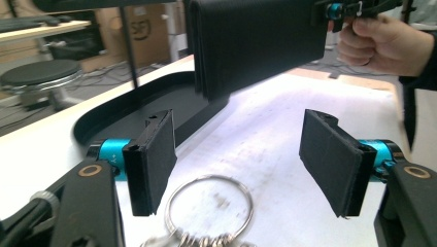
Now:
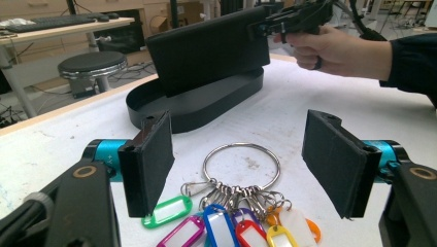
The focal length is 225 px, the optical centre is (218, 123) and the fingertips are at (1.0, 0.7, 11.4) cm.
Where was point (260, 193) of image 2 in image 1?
[231, 245]
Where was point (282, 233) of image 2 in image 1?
out of view
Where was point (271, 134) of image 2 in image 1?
[241, 160]
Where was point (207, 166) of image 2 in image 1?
[171, 211]
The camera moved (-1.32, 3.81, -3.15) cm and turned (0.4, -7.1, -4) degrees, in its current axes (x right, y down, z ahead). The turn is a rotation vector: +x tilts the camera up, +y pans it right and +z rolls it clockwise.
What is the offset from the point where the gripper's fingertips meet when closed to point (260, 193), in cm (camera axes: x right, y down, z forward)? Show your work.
Match in image 1: (231, 245)
Lens distortion: small
Without the rotation = (231, 245) rotated by (-0.4, 7.1, 4) degrees = (251, 250)
Parallax in y = 250 - 193 = 57 px
Pixels from centre = 250 - 123 = 127 px
Depth = (focal length × move down - pixels from centre × move ahead) / parallax = (225 × 3.81 - 127 × (-3.15)) / 57 = (857.25 - (-400.05)) / 57 = 1257.3 / 57 = 22.1 cm
Right of the camera = (x - centre x) × depth / focal length = (260 - 218) × 22.1 / 225 = 4.1 cm
Down from the camera = (y - centre y) × depth / focal length = (193 - 123) × 22.1 / 225 = 6.9 cm
Offset = (right, down, depth) - fingertips = (4.1, 6.9, 22.1) - (1.0, 0.7, 11.4) = (3.1, 6.2, 10.7) cm
Between the fingers? no
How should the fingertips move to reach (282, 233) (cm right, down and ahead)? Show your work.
Match in image 1: out of view, so can't triangulate
Depth by eye ≈ 18.2 cm
Right of the camera ≈ 5.3 cm
Down from the camera ≈ 9.0 cm
Offset = (right, down, depth) - fingertips = (5.3, 9.0, 18.2) - (1.0, 0.7, 11.4) = (4.3, 8.3, 6.8) cm
Between the fingers? no
